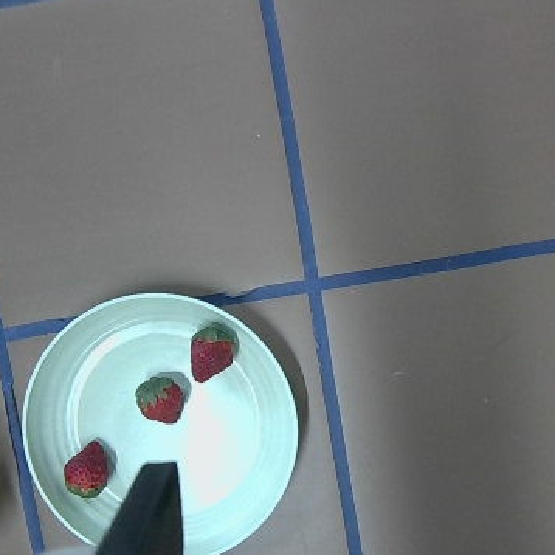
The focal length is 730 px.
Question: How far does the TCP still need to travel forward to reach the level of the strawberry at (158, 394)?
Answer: around 13.0 in

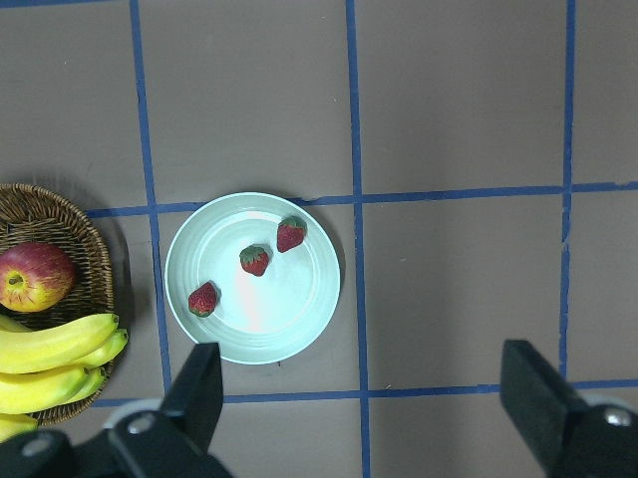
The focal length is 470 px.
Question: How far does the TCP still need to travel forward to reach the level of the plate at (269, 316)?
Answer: around 14.5 in

